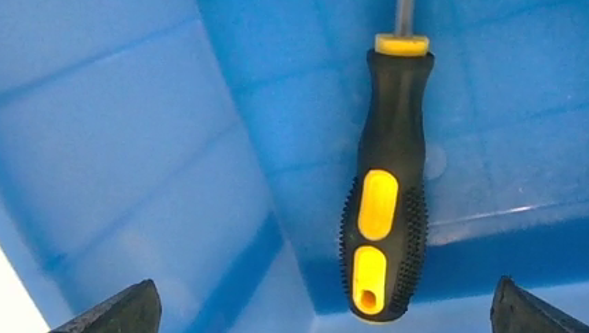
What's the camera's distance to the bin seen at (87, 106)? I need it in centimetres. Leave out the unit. 15.5
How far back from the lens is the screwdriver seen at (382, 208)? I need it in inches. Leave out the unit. 7.7
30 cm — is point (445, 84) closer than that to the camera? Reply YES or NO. YES
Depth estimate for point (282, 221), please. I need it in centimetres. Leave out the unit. 23.8
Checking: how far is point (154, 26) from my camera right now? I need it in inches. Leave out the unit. 7.5
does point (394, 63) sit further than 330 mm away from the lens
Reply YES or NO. NO
